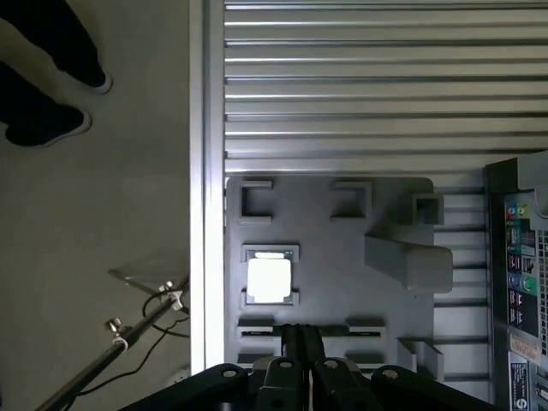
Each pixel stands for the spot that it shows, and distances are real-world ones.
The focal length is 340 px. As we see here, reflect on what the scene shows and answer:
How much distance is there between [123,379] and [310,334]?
1.325m

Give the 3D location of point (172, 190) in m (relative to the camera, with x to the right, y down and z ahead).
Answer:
(-0.363, -0.068, 1.211)

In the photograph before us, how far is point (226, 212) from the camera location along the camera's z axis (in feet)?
1.161

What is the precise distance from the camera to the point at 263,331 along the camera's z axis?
1.076ft

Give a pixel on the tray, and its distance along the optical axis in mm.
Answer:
(342, 258), 351 mm

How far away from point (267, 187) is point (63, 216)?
118.4 cm

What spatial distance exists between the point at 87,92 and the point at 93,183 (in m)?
0.340

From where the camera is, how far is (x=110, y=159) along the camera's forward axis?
4.003ft

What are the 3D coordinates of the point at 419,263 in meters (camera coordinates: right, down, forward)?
(0.093, 0.034, 0.214)

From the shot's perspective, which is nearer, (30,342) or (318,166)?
(318,166)

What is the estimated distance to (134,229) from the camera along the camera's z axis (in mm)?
1211

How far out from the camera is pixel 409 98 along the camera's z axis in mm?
363

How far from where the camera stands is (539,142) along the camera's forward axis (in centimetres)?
36.1

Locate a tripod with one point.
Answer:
(129, 335)

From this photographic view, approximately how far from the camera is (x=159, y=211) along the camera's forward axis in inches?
47.63

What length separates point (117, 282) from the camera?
3.962 ft

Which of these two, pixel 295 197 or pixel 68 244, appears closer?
pixel 295 197

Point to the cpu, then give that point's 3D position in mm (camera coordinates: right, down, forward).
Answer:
[270,279], at (-3, 70, 337)

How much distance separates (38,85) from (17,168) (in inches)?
12.54

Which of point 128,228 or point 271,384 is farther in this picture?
point 128,228
